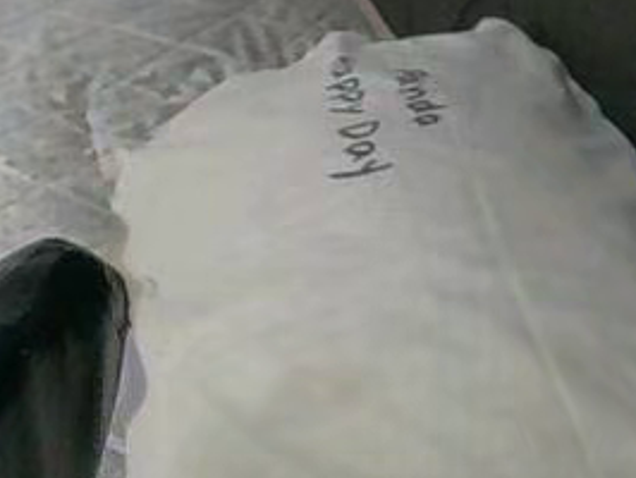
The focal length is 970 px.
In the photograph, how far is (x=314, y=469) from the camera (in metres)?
0.389

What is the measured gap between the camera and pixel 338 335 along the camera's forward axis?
1.415 ft

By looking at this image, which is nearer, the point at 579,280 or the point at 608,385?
the point at 608,385

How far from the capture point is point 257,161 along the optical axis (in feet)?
1.872

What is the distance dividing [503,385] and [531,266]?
2.89 inches

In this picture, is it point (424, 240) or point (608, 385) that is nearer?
point (608, 385)

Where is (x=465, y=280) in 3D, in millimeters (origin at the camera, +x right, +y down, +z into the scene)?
(66, 19, 432)

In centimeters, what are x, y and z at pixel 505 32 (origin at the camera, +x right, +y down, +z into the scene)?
(13.6, -14.8, 69.5)

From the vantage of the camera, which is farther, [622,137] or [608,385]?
[622,137]

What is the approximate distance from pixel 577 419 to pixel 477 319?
0.065 meters

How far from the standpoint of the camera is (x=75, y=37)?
105.5 cm

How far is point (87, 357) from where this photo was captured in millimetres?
90

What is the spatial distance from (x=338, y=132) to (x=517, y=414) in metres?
0.232

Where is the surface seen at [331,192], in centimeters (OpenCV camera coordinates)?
(0.8, -2.4, 51.0)

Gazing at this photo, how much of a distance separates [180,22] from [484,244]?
2.339 ft

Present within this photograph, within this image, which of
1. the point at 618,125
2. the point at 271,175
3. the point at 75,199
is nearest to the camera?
the point at 271,175

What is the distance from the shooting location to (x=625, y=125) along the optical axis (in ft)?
1.994

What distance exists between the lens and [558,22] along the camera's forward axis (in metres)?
0.678

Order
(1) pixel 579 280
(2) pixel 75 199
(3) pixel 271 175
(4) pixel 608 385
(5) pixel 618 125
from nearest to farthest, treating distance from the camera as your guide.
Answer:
1. (4) pixel 608 385
2. (1) pixel 579 280
3. (3) pixel 271 175
4. (5) pixel 618 125
5. (2) pixel 75 199

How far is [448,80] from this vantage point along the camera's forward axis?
1.964ft

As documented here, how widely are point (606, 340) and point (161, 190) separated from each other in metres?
0.328

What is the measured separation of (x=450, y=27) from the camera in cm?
88.1

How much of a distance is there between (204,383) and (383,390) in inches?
3.82
